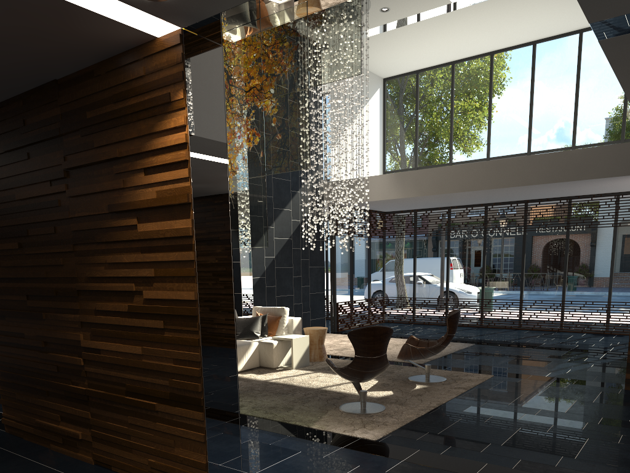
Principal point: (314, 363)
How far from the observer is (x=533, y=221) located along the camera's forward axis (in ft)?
37.5

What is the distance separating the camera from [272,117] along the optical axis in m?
4.16

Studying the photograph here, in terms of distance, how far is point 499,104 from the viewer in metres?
11.5

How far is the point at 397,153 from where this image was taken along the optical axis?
13.0 meters

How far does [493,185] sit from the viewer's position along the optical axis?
958cm

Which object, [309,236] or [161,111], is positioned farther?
[309,236]

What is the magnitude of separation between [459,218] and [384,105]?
11.3 feet

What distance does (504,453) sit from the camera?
4.24 metres

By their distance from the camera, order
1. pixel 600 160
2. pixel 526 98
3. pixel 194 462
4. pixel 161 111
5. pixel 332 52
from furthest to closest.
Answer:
pixel 526 98
pixel 600 160
pixel 332 52
pixel 194 462
pixel 161 111

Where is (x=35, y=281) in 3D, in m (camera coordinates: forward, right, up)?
(4.27, -2.25, 0.66)

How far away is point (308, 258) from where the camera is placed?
36.6 feet

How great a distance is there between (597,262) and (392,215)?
485 cm

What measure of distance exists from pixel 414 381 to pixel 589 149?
5.18 m

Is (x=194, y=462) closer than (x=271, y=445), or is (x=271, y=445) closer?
(x=194, y=462)

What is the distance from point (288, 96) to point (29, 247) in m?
2.36

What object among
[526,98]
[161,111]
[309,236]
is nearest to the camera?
[161,111]

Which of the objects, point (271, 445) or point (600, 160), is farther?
point (600, 160)

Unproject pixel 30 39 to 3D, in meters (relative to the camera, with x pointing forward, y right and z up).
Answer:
(3.02, -1.62, 1.85)

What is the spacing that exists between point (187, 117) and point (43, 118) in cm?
155

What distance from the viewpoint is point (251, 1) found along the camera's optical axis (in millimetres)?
2644

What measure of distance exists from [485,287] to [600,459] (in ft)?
28.6

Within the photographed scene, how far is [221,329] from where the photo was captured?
3.37 meters

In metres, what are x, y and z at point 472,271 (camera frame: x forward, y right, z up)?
(12.37, 3.68, 2.16)
